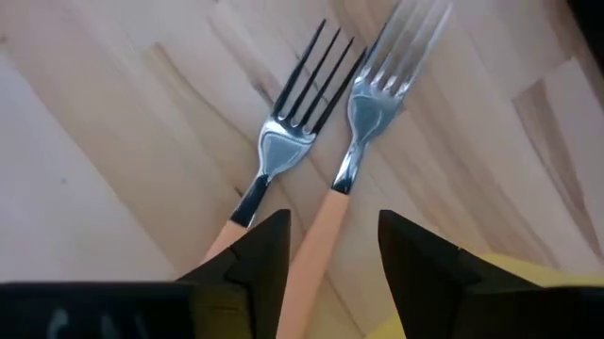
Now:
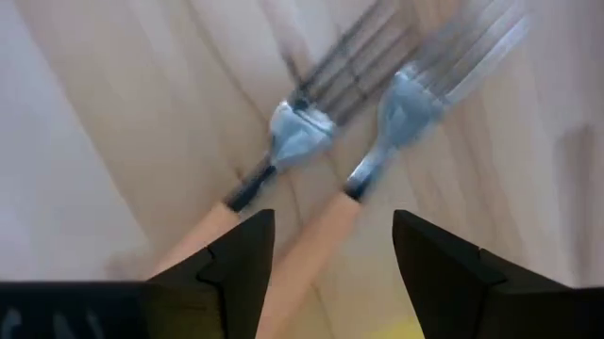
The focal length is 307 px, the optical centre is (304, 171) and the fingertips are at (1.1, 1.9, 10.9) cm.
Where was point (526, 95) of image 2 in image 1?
[473, 69]
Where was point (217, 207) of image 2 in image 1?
[228, 225]
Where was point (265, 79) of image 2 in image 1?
[244, 108]
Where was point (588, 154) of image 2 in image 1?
[548, 106]
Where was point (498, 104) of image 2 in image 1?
[450, 83]
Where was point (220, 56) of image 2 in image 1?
[204, 98]
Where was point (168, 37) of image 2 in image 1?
[159, 91]
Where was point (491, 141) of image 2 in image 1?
[453, 116]
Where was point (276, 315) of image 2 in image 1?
[292, 316]
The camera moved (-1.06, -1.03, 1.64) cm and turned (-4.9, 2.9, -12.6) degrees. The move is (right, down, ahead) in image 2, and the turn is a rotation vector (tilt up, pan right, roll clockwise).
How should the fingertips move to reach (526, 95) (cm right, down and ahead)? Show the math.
Same point in image 1: (473, 69)
Lens distortion: small
Without the rotation = (473, 69) rotated by (4.9, -2.9, 12.6) degrees = (478, 81)
Parallax in x = 478 - 526 = -48 px
Pixels from centre = 478 - 304 = 174 px
Depth = (focal length · move right - pixels from centre · move ahead) / parallax = (307 · (-1.06) - 174 · 1.64) / (-48) = (-325.42 - 285.36) / (-48) = -610.78 / (-48) = 12.7 cm
Right of the camera = (x - centre x) · depth / focal length = (526 - 304) · 12.7 / 307 = 9.2 cm
Down from the camera = (y - centre y) · depth / focal length = (95 - 171) · 12.7 / 307 = -3.1 cm
Offset = (right, down, depth) - fingertips = (9.2, -3.1, 12.7) - (1.1, 1.9, 10.9) = (8.1, -5.0, 1.8) cm
Is that point where the fingertips would close? no
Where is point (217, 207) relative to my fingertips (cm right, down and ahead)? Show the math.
Same point in image 1: (228, 225)
Lens distortion: small
Without the rotation = (228, 225) rotated by (4.9, -2.9, 12.6) degrees = (205, 179)
Parallax in y = 179 - 207 = -28 px
Pixels from centre = 179 - 171 = 8 px
Depth = (focal length · move down - pixels from centre · move ahead) / parallax = (307 · (-1.03) - 8 · 1.64) / (-28) = (-316.21 - 13.12) / (-28) = -329.33 / (-28) = 11.8 cm
Right of the camera = (x - centre x) · depth / focal length = (217 - 304) · 11.8 / 307 = -3.3 cm
Down from the camera = (y - centre y) · depth / focal length = (207 - 171) · 11.8 / 307 = 1.4 cm
Offset = (right, down, depth) - fingertips = (-3.3, 1.4, 11.8) - (1.1, 1.9, 10.9) = (-4.4, -0.5, 0.9) cm
Is that point where the fingertips would close? maybe
